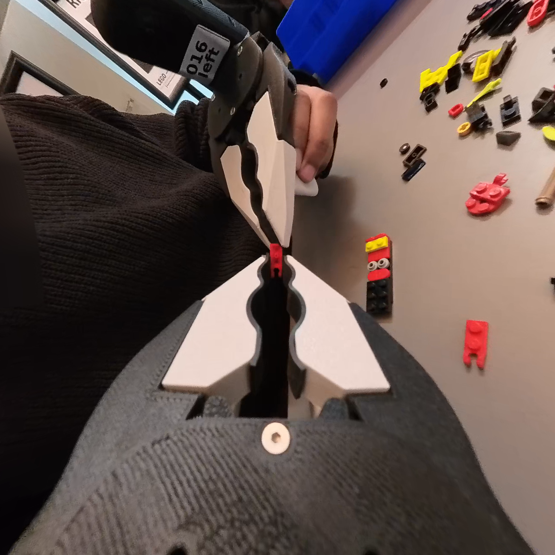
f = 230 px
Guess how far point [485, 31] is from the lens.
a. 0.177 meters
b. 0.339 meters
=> a
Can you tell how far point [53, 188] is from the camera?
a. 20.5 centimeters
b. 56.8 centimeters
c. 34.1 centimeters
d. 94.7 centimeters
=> a
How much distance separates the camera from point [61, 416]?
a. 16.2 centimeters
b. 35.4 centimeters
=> a
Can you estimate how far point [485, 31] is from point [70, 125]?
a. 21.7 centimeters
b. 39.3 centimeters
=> b
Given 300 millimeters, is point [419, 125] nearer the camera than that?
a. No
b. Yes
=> b
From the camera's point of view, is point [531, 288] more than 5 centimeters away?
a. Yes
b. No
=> a
